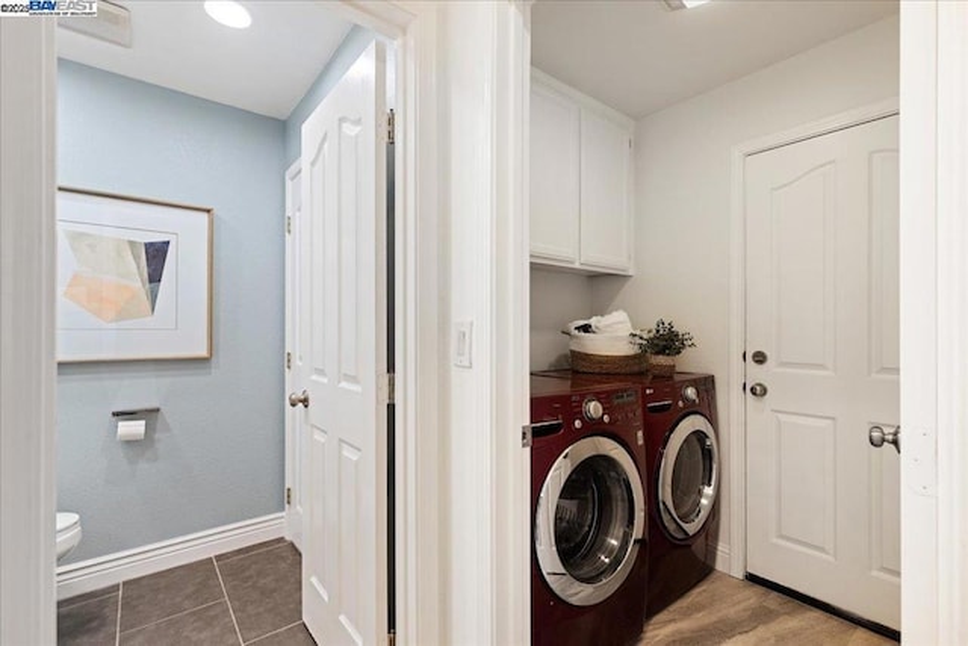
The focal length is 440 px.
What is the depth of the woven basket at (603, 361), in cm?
210.2
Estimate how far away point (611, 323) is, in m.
2.17
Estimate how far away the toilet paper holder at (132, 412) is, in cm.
218.0
